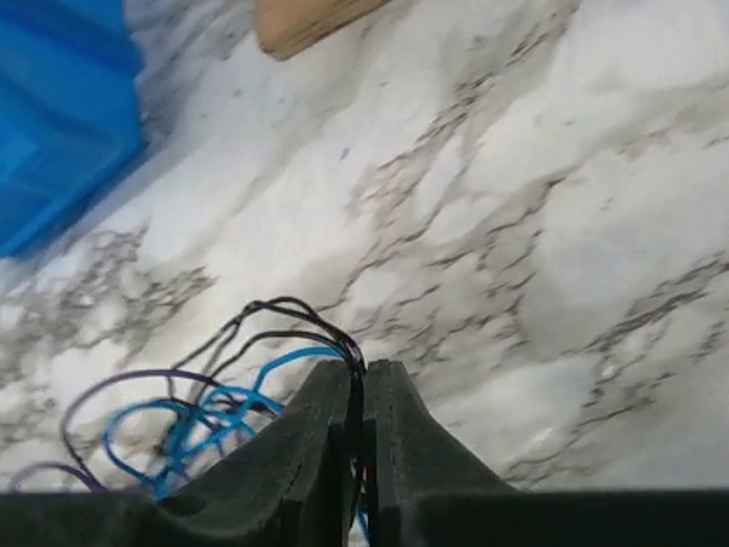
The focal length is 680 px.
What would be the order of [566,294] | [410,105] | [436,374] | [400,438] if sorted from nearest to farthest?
[400,438] < [566,294] < [436,374] < [410,105]

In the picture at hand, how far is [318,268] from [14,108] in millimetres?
136

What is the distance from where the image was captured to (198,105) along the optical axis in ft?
1.024

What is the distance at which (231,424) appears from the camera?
0.262 m

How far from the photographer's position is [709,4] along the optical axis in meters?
0.185

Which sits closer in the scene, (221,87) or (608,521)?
(608,521)

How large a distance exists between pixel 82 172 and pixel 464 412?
0.204 metres

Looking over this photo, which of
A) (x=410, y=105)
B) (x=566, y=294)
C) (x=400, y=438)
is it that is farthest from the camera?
(x=410, y=105)

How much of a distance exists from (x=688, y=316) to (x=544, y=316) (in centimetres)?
4.0

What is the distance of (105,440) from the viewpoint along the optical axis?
12.42 inches

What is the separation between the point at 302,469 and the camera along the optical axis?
8.7 cm

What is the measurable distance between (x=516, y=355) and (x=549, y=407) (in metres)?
0.018

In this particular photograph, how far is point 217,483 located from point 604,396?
0.134 metres

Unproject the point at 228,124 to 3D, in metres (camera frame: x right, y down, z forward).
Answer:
(-0.059, -0.064, 0.298)

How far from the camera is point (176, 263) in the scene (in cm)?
30.4

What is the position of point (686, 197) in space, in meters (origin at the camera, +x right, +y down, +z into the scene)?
(0.087, -0.021, 0.181)

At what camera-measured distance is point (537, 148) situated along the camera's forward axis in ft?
0.688

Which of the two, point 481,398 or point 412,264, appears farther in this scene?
point 412,264

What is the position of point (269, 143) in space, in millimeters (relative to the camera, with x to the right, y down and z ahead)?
(-38, -53, 281)

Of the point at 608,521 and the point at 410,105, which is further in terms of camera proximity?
the point at 410,105

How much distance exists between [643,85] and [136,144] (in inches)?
8.94

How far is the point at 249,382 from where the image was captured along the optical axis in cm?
26.7

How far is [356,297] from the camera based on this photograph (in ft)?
0.794
